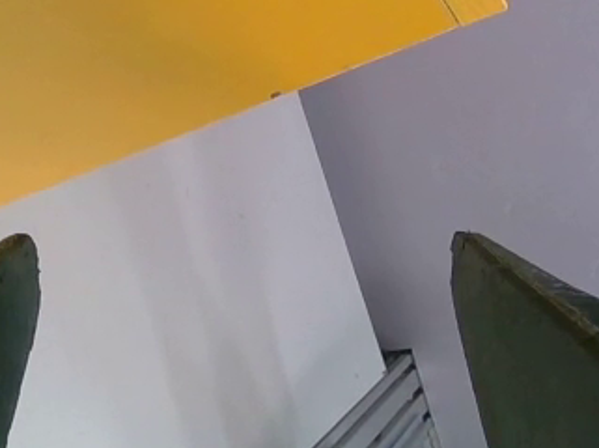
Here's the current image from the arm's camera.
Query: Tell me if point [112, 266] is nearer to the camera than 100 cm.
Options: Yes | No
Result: Yes
